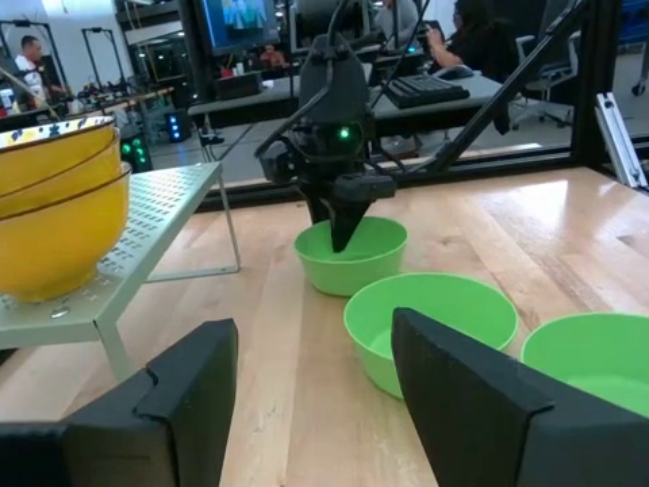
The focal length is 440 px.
quick check: the plain green mini bowl at 622,356 to the left of gripper? Write 1 for yes and 0 for no. -> 0
Which vertical image direction gets the gripper lined up with the plain green mini bowl at 622,356? -> down
would the gripper's fingertips end up beyond the plain green mini bowl at 622,356 after going 0.1 metres forward? Write 1 for yes and 0 for no. -> 0
